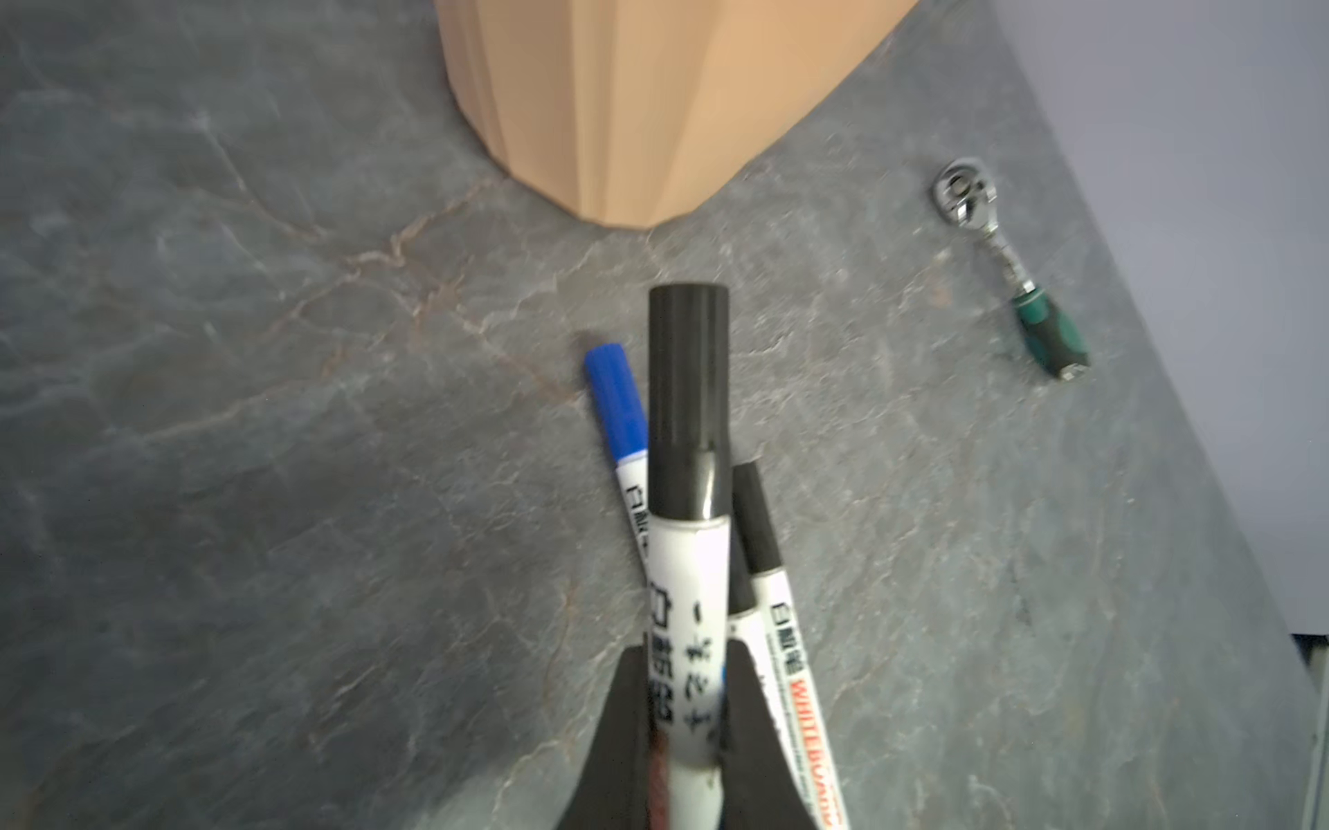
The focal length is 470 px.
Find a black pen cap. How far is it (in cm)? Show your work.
Position in the image: (689, 488)
Endpoints: (648, 402), (727, 402)
Span in the image = 727 - 648 = 79 px
Actual span ≈ 1.2 cm
Distance from the camera = focal length · actual span / span in the image = 470 · 1.2 / 79 = 7.1 cm
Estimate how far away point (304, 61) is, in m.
0.14
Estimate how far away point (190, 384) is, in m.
0.11
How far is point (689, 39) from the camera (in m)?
0.10
